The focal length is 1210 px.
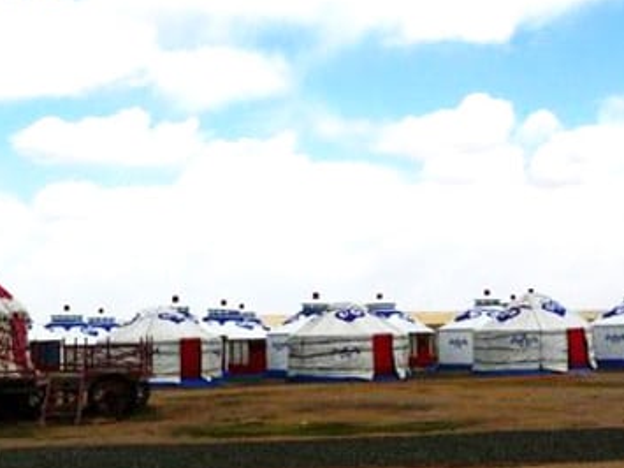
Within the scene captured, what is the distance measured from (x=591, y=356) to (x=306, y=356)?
15930 mm

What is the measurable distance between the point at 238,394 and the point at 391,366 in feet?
35.8

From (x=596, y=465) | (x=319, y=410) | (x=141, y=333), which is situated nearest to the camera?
(x=596, y=465)

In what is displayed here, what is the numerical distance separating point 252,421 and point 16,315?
345 inches

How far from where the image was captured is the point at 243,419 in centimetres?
3348

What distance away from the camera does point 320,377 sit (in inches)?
2080

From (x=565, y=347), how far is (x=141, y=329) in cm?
1965

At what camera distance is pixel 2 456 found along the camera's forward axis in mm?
24557

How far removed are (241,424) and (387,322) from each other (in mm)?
24661

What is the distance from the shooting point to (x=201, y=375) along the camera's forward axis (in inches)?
2161

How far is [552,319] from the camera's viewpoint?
57.3 meters

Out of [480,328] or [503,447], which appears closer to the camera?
[503,447]

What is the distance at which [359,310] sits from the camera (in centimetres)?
5479

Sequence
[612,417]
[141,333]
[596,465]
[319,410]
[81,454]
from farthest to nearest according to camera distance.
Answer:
1. [141,333]
2. [319,410]
3. [612,417]
4. [81,454]
5. [596,465]

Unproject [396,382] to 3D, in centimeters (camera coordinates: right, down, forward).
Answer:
(359, 632, 5153)

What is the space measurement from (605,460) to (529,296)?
38.5 metres

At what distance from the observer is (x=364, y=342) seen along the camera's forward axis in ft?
173

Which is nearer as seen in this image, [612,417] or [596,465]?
[596,465]

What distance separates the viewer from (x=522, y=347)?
5653cm

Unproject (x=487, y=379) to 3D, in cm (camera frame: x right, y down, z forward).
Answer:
(781, 645, 5377)

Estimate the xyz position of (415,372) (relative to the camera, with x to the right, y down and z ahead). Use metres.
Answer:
(5.50, 7.32, 64.20)

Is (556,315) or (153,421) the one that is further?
(556,315)

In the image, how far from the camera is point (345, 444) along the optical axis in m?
25.4
